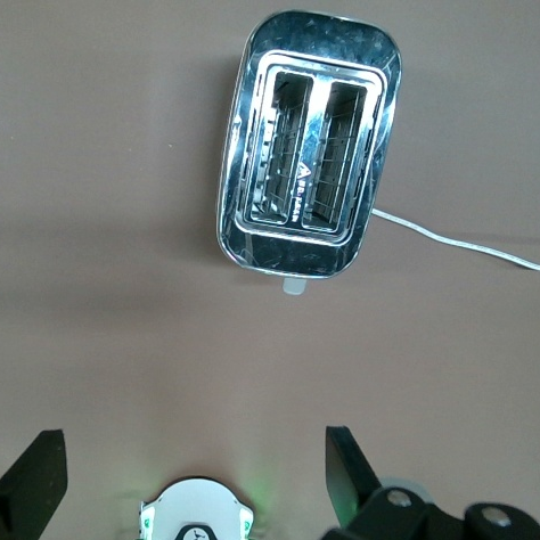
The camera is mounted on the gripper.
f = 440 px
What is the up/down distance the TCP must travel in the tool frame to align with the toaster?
0.156 metres up
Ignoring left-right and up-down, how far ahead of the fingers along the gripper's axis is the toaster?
0.272 metres
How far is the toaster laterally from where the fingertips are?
0.092 metres right
